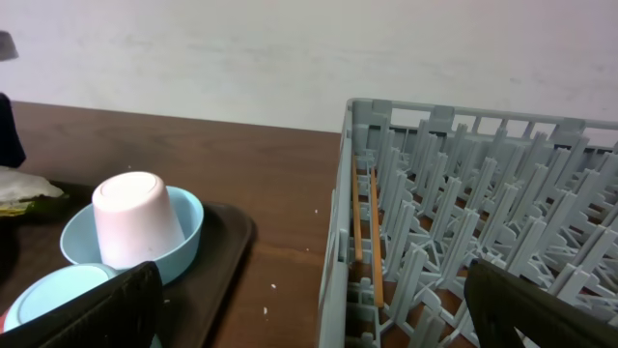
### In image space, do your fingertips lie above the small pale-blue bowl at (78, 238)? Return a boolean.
False.

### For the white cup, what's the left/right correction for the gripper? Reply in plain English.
Lining my fingers up with the white cup takes a sideways move of 136 millimeters left.

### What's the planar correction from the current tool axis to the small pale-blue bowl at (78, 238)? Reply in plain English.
To center the small pale-blue bowl at (78, 238) on the tool axis, the gripper moves 204 millimeters left and 97 millimeters down.

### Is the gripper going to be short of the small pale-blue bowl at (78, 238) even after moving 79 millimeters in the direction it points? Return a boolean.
True

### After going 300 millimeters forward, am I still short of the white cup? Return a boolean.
False

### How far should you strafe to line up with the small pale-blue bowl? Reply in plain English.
Taken left-right from the claw, the small pale-blue bowl is located 204 millimeters left.

